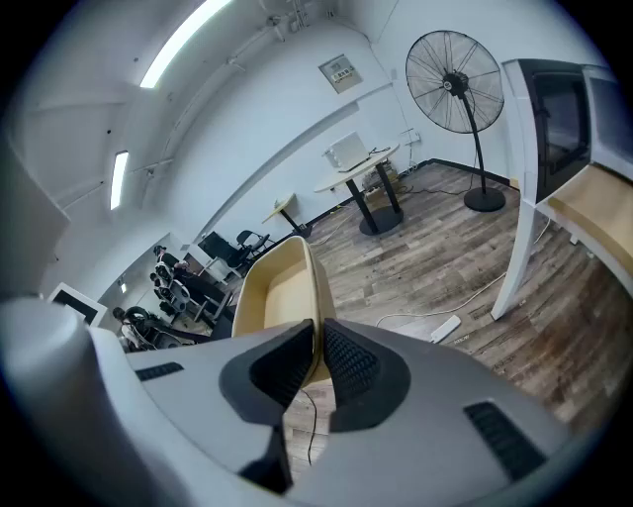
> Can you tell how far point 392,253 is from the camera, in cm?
133 centimetres.
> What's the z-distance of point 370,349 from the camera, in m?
0.06 metres.
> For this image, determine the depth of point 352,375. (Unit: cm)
7 centimetres.
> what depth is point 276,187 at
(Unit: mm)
2749 millimetres.
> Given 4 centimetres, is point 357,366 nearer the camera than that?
No.
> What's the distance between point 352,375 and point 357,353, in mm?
18 millimetres.
